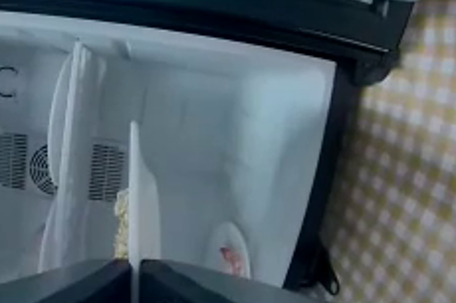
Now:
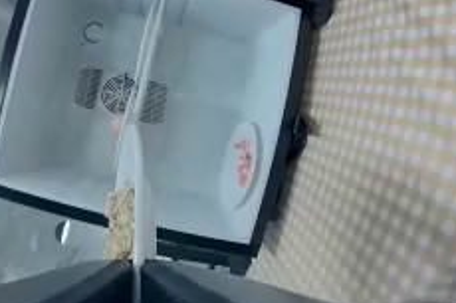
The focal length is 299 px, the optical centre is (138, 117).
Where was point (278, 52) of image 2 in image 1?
[297, 128]
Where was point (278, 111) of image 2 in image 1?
[285, 239]
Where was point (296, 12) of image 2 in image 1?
[327, 68]
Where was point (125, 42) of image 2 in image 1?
[48, 94]
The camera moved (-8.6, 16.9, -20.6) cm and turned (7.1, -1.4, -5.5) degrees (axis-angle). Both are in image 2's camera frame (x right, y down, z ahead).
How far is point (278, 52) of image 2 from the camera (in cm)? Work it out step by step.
In image 1: (297, 128)
Lens distortion: too large to triangulate
Depth by eye: about 46.9 cm
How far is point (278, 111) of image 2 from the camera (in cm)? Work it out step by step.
In image 1: (285, 239)
Lens distortion: too large to triangulate
Depth by eye: about 44.4 cm
